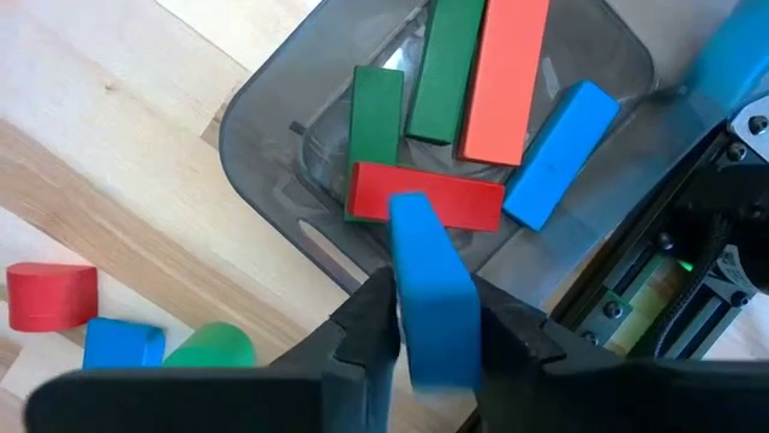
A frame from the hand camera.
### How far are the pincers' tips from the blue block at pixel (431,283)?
approx. 2.8 centimetres

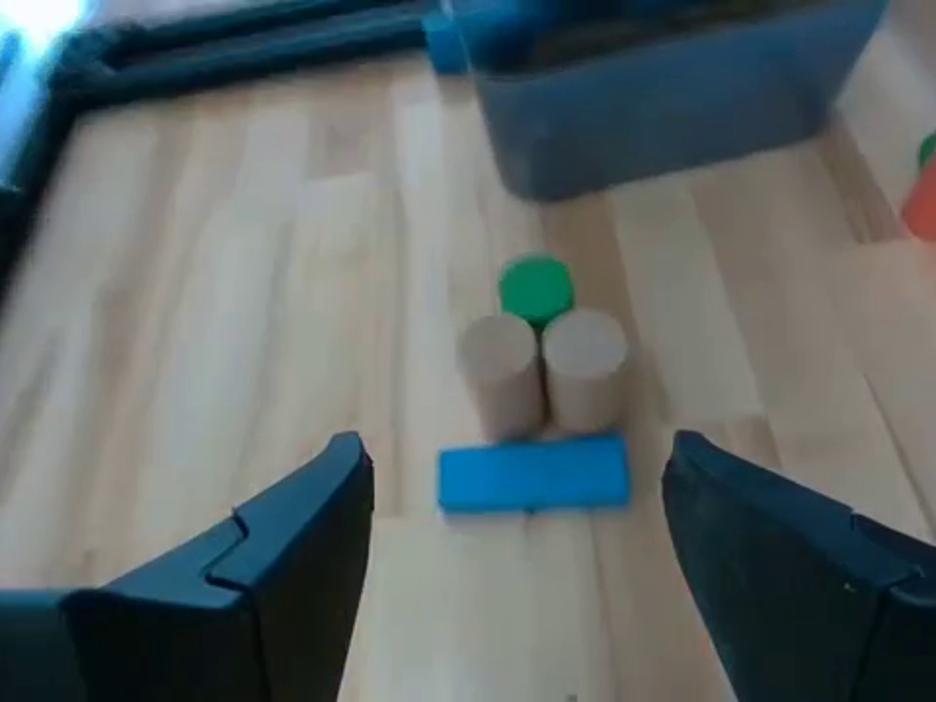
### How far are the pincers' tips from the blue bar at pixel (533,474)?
approx. 14.6 centimetres

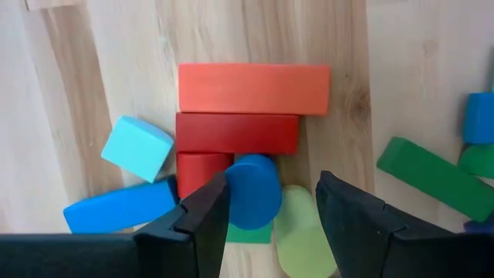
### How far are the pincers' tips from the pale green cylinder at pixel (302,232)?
approx. 2.7 centimetres

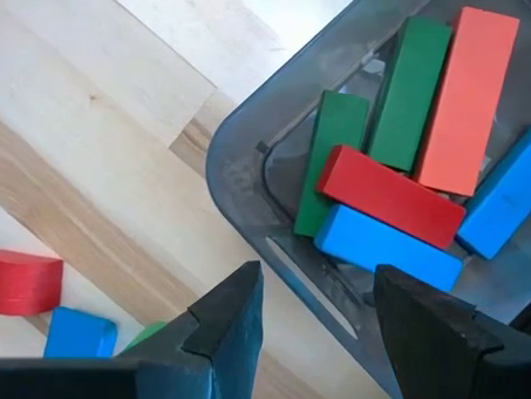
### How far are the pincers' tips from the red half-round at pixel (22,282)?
approx. 17.8 centimetres

